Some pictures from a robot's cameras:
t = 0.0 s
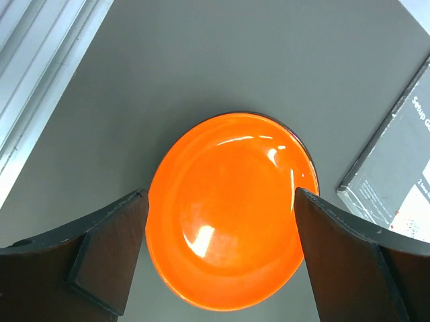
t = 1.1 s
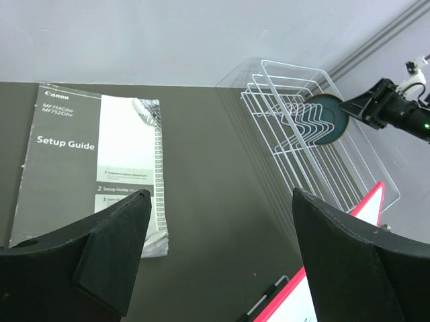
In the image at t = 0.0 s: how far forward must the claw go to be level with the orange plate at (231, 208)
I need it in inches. around 1.2 in
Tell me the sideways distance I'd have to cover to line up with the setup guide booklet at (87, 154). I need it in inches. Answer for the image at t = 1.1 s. 7.5 in to the left
